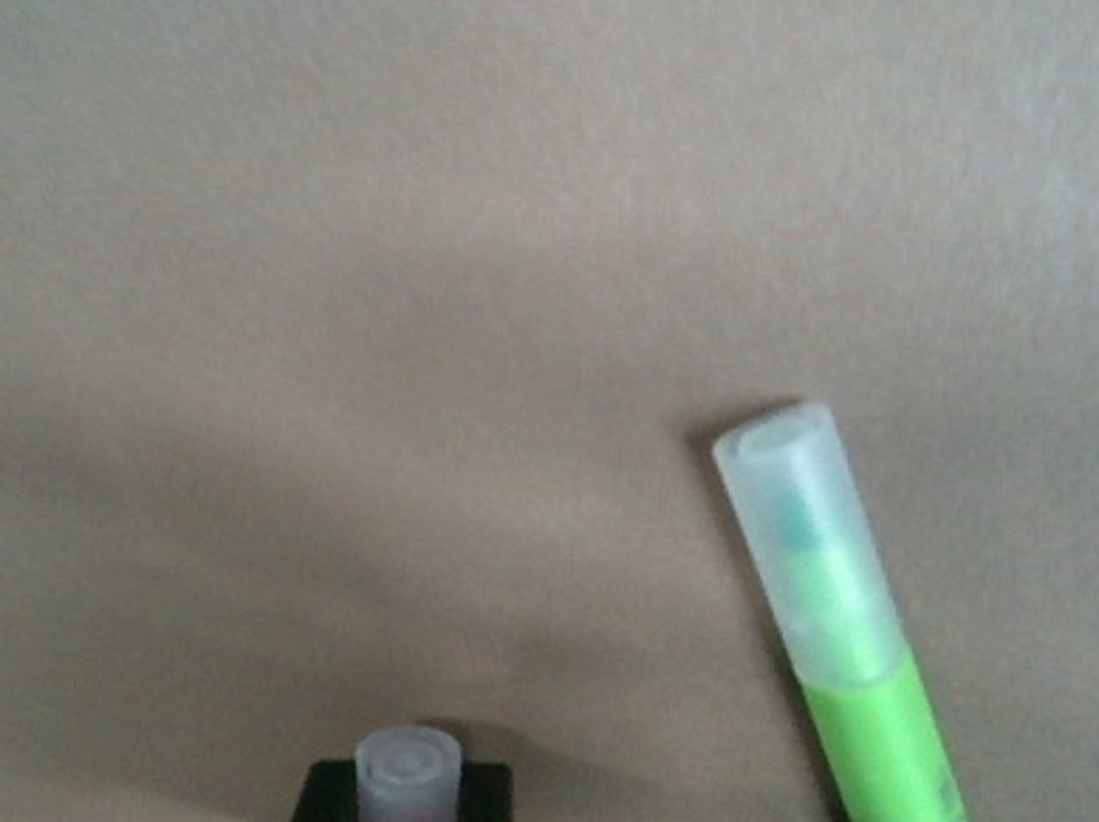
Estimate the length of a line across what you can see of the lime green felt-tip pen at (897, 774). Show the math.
Real size ~ 1.7 cm
Edge pixels: (838, 796), (947, 756)
Size in the image = sqrt((947 - 838)**2 + (796 - 756)**2) = 116 px
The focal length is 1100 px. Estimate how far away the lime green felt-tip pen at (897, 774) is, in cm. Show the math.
Distance from the camera = focal length * real size / size in the image = 1100 * 1.7 / 116 = 16.1 cm
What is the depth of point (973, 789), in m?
0.163
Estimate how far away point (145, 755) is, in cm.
17.2
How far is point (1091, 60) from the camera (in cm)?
13.0
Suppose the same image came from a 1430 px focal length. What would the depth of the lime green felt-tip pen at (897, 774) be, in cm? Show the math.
Distance from the camera = focal length * real size / size in the image = 1430 * 1.7 / 116 = 21.0 cm
